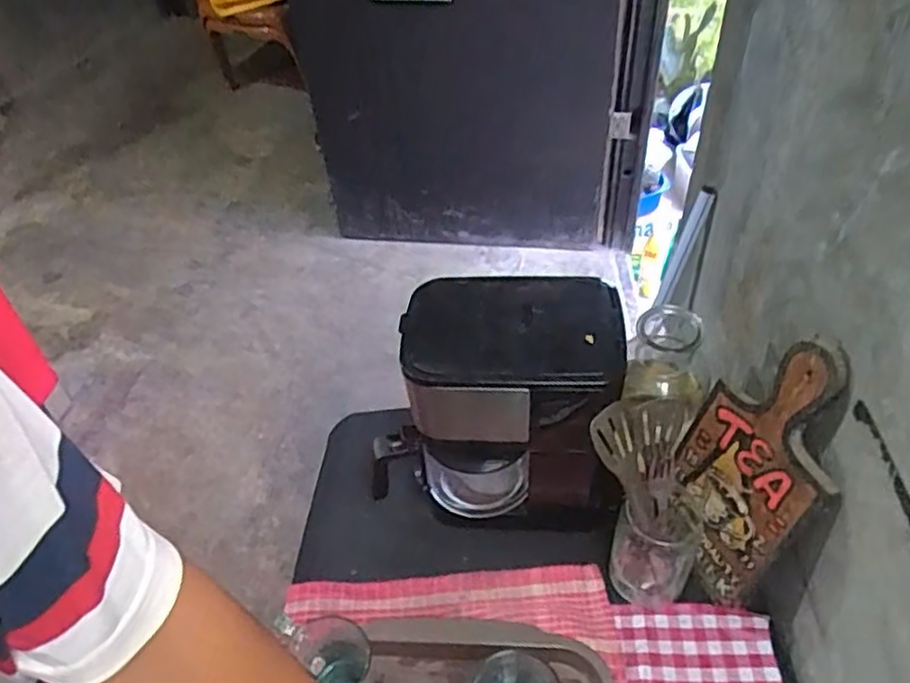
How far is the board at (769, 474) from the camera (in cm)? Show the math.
Edge pixels: (816, 343), (715, 602)
Physical size ≈ 25.5 cm
Size in pixels = √((816 - 715)² + (602 - 343)²) = 278 px
Focal length ≈ 700 px
Depth = focal length × physical size / size in pixels = 700 × 25.5 / 278 = 64.2 cm
